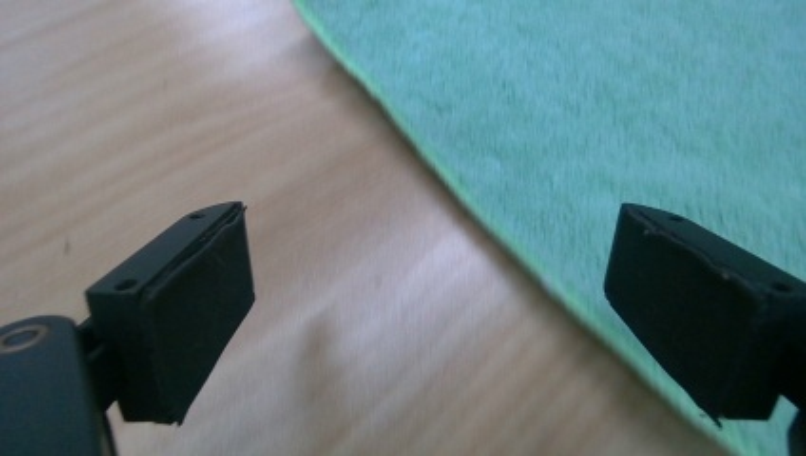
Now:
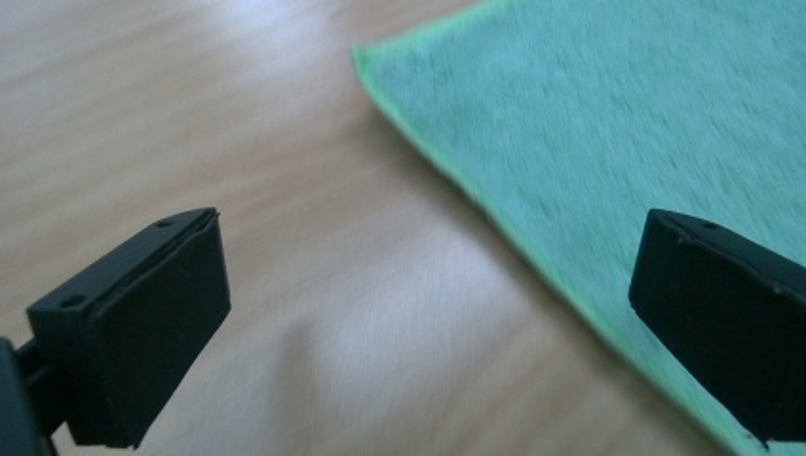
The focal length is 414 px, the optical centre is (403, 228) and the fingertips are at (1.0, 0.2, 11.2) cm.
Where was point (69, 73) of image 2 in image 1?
[53, 36]
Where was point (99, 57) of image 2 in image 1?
[80, 22]
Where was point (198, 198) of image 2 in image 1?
[177, 135]
